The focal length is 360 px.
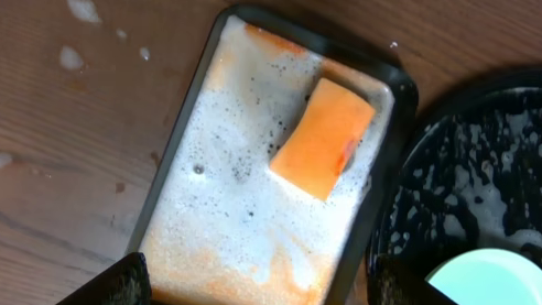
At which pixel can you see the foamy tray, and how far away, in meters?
(500, 156), 0.362 meters

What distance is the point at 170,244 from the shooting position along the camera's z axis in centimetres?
31.2

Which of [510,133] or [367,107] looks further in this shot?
[510,133]

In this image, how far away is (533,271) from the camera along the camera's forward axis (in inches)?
13.79

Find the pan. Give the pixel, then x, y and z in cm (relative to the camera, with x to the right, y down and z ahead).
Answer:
[234, 221], at (-3.3, 6.2, 32.0)

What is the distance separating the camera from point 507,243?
0.365 metres

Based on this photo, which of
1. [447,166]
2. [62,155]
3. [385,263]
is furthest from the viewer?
[447,166]

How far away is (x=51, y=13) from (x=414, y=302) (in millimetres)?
352

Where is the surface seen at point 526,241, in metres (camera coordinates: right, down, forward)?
(0.257, 0.090, 0.368)

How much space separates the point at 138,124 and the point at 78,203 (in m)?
0.086

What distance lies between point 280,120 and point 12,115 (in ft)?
0.764

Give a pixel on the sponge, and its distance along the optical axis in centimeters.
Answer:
[323, 137], 30.6 centimeters

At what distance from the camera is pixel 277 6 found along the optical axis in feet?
1.083

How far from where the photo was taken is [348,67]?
0.330 meters

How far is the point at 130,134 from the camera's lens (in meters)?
0.314

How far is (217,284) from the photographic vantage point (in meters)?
0.319

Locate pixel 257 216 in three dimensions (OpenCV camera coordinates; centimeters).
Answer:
(-1.3, 5.7, 32.3)

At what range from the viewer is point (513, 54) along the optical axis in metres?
0.366

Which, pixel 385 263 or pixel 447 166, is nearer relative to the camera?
pixel 385 263

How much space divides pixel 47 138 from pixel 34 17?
0.347ft
